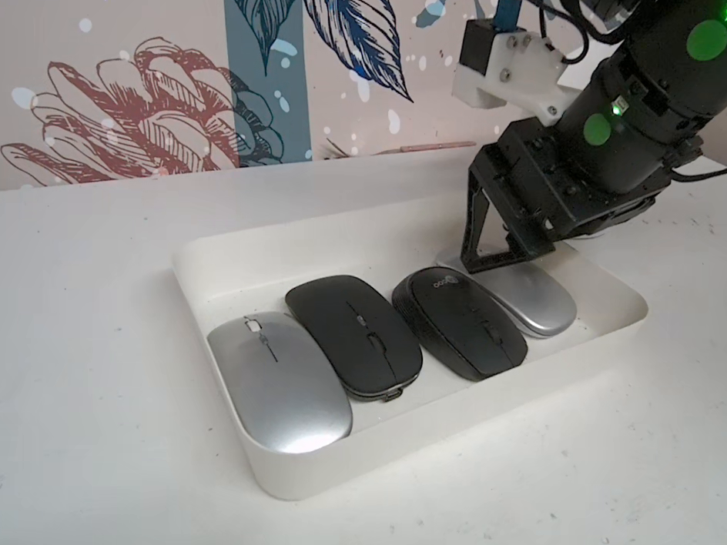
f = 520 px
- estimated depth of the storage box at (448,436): 28 centimetres
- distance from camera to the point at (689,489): 26 centimetres
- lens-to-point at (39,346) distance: 32 centimetres
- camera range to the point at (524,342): 33 centimetres
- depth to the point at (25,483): 25 centimetres
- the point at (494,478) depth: 26 centimetres
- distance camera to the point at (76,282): 38 centimetres
